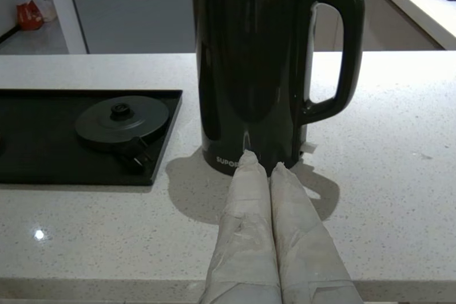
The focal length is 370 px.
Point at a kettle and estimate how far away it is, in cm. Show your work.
Pixel: (264, 83)
Endpoints: (198, 85), (356, 85)
Apparent size = 356 − 198 = 158 px
Actual size ≈ 17.5 cm
Distance = focal length × actual size ÷ apparent size = 370 × 17.5 ÷ 158 = 41.0 cm
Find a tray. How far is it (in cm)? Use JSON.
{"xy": [34, 145], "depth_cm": 52.8}
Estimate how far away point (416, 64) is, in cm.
71.7
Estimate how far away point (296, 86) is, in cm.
40.2
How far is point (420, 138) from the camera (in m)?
0.524
